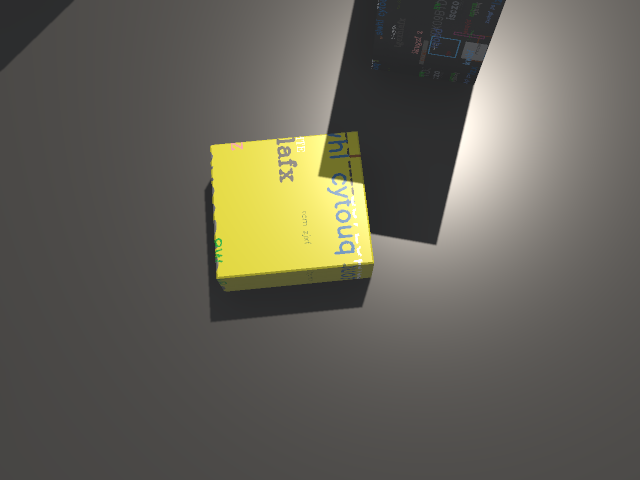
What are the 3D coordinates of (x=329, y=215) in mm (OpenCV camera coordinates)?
(5, -12, 337)

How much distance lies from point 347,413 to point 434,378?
0.046m

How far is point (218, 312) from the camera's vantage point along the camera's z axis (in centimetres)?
35.1

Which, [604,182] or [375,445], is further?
[604,182]

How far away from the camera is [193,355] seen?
0.344 m

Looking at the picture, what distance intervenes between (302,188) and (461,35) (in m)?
0.112

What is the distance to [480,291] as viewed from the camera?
352mm

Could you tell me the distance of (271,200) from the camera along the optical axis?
0.340m

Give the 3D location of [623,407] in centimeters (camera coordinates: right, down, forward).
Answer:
(14.7, 8.1, 33.3)

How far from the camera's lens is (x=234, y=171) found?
0.345m

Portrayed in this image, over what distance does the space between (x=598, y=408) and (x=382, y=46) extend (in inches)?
8.48

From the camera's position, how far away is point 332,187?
1.120 feet

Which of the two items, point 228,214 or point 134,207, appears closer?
point 228,214

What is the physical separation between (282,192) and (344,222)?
0.114 ft

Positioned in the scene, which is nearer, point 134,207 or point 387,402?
point 387,402

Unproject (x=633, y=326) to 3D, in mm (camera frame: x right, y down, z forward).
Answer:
(158, 44, 345)

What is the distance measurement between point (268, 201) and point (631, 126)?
0.677 feet

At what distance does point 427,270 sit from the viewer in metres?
0.356

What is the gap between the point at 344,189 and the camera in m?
0.341

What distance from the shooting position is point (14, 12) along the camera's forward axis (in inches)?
16.11

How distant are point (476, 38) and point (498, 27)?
0.062m
